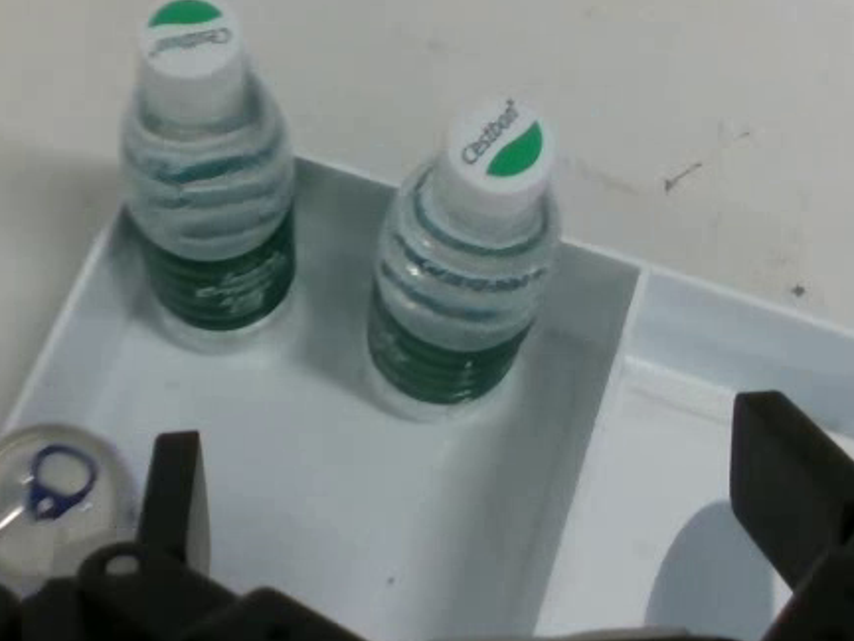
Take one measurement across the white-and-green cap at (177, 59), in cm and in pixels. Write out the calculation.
Actual size: about 3.0 cm
Endpoints: (141, 59), (244, 59)
Size in the image = 244 - 141 = 103 px
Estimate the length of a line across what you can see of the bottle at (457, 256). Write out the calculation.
Actual size: about 5.3 cm
Endpoints: (382, 235), (546, 282)
Size in the image = sqrt((546 - 382)^2 + (282 - 235)^2) = 171 px
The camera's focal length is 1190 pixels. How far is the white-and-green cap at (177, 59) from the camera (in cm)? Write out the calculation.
Distance from the camera = focal length * actual size / size in the image = 1190 * 3.0 / 103 = 34.7 cm
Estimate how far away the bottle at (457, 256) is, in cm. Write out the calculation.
Distance from the camera = focal length * actual size / size in the image = 1190 * 5.3 / 171 = 36.9 cm
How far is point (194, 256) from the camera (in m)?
0.414
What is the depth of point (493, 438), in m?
0.488
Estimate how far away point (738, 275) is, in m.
0.520
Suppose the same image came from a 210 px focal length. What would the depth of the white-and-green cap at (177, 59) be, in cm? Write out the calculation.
Distance from the camera = focal length * actual size / size in the image = 210 * 3.0 / 103 = 6.1 cm
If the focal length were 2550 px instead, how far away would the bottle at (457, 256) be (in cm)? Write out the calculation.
Distance from the camera = focal length * actual size / size in the image = 2550 * 5.3 / 171 = 79.0 cm
